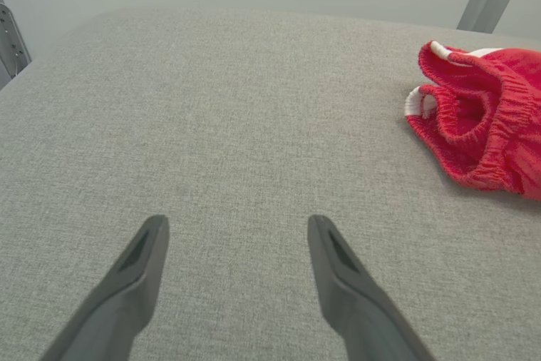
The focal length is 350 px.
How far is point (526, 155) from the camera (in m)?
0.188
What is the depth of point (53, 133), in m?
0.266
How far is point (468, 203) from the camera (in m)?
0.215
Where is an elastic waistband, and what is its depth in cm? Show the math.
Location: (491, 125)
Endpoints: (454, 178), (487, 59)
Size in pixels = sqrt((487 - 454)**2 + (178 - 59)**2) = 123 px
Physical size ~ 7.4 cm
Distance from the camera = focal length * physical size / size in pixels = 350 * 7.4 / 123 = 21.1 cm
